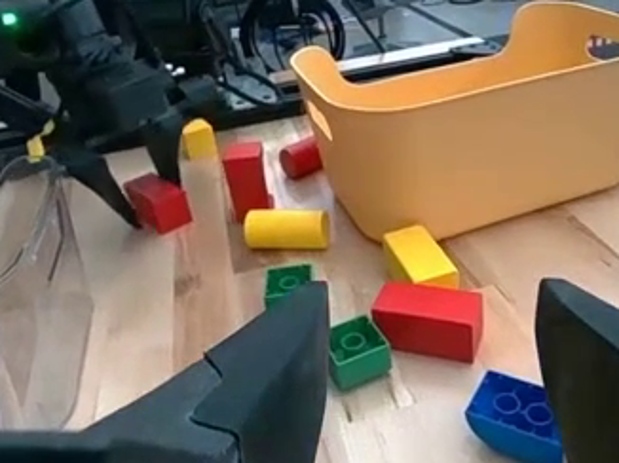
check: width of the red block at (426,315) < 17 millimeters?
no
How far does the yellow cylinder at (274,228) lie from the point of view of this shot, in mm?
458 millimeters
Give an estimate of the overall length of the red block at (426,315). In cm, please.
6.2 centimeters
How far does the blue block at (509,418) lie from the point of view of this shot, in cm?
29.3 centimeters
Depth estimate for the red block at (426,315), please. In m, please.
0.346 meters
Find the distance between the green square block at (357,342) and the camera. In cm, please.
35.2 centimeters
